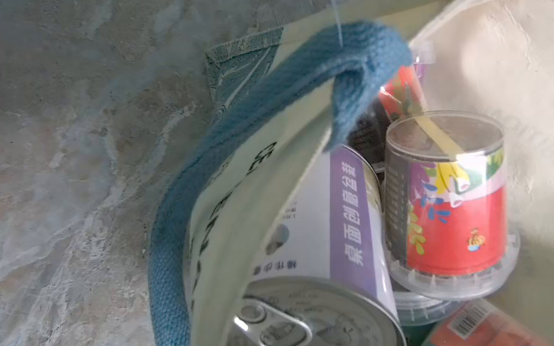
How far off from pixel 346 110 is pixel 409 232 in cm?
11.4

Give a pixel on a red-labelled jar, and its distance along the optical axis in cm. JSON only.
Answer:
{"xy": [452, 207], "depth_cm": 17.4}

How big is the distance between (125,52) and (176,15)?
52mm

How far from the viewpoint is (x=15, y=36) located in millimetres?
273

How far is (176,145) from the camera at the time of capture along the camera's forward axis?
29.9 cm

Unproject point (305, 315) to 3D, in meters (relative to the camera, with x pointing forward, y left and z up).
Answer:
(0.142, -0.011, -0.046)

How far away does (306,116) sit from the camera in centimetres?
10.4

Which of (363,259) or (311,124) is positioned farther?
(363,259)

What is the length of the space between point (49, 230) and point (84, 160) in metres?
0.044

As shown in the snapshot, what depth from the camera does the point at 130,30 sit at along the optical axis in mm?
303

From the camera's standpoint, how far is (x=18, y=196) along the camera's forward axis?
25.6cm

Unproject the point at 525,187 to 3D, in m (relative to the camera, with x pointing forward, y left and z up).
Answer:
(0.279, -0.185, -0.010)

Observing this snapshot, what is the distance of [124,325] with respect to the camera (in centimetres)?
26.4

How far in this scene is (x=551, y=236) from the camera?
28.1 cm

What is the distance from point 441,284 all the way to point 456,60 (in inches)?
5.10

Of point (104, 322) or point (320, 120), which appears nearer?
point (320, 120)

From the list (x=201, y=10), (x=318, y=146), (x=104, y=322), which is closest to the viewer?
(x=318, y=146)

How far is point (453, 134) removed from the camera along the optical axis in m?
0.181
